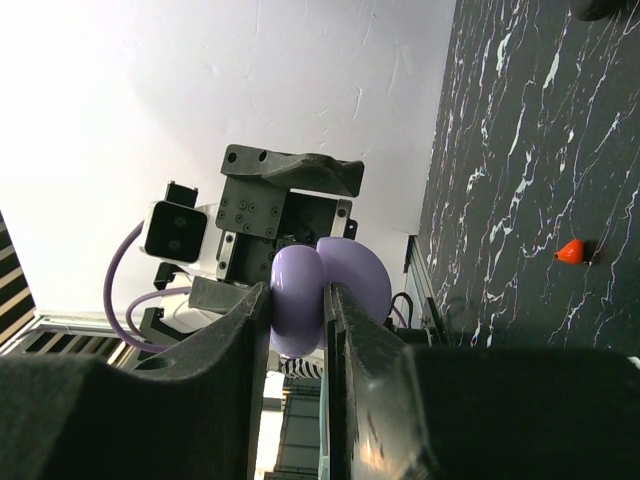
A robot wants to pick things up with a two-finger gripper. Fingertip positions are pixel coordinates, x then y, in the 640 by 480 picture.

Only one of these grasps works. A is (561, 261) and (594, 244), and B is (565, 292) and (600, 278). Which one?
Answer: A

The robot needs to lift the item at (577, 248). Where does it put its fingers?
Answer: [[569, 236], [588, 274]]

